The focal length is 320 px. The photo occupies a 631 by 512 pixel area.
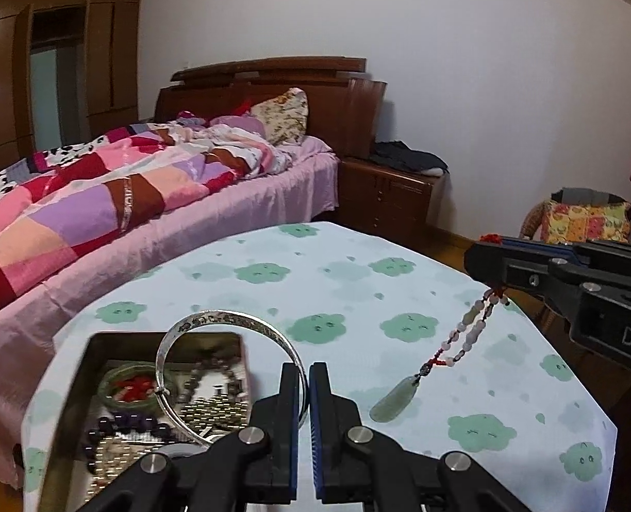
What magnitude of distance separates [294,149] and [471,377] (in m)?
1.51

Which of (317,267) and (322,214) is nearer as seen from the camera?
(317,267)

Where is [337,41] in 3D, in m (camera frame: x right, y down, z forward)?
(0.158, -1.383, 1.692)

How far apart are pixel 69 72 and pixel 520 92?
392.5 cm

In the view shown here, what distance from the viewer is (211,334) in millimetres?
255

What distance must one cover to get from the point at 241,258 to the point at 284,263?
2.38 inches

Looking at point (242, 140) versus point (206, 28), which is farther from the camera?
point (206, 28)

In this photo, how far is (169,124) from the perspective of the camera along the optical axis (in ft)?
5.87

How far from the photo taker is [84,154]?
137.7cm

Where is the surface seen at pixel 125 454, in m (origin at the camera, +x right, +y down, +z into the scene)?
(-0.139, 0.141, 0.167)

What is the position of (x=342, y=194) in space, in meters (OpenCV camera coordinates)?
(0.146, -0.335, 1.716)

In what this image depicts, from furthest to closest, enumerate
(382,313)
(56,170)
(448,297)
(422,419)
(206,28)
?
(206,28)
(56,170)
(448,297)
(382,313)
(422,419)

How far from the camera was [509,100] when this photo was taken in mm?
1367

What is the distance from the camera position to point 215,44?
6.923 ft

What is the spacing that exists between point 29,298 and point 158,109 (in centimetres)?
247.7

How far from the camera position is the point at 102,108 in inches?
95.76

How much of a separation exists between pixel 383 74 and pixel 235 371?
1.92 meters

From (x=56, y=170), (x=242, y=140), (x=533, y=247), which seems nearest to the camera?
(x=533, y=247)

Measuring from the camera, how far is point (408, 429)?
0.23 m

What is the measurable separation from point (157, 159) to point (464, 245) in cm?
173.1

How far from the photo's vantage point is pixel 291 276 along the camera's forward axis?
407 millimetres

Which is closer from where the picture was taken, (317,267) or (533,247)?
(533,247)

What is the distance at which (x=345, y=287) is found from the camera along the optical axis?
1.291 feet
